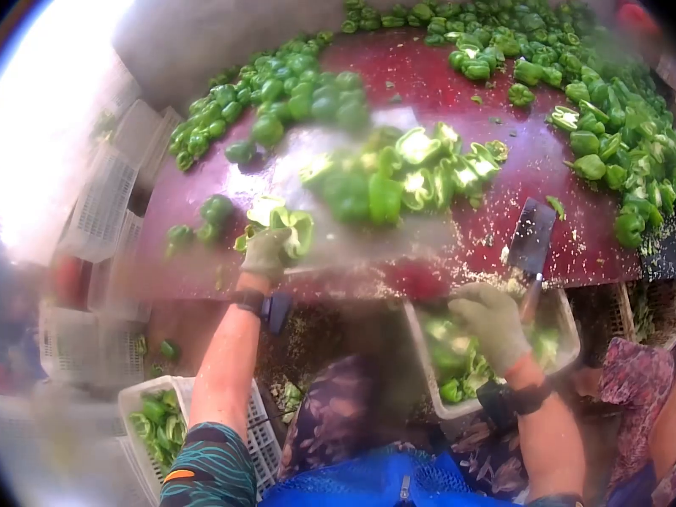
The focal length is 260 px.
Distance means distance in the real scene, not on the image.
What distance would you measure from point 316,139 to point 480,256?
0.49m

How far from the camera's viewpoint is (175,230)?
0.66 m

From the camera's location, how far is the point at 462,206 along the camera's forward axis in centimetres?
49.3

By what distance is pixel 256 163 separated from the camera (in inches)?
27.47

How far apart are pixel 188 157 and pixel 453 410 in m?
1.06

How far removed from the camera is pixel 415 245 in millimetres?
499

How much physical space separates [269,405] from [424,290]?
624mm

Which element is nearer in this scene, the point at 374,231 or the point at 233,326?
the point at 233,326

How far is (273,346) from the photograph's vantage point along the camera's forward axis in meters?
0.82

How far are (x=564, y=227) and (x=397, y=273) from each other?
1.314ft

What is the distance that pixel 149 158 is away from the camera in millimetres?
1034

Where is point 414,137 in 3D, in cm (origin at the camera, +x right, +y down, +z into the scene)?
(16.6, -25.7, 51.5)

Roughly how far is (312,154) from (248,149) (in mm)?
192

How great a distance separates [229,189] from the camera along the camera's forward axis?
0.70m

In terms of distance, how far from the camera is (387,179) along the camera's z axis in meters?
0.48

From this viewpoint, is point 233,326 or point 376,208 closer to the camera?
point 233,326

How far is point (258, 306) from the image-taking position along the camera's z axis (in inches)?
15.24

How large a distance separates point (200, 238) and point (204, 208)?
79mm

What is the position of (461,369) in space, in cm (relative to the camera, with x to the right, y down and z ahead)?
(24.3, 22.7, 43.5)

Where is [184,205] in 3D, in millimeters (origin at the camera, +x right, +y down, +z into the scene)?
(-514, -169, 754)
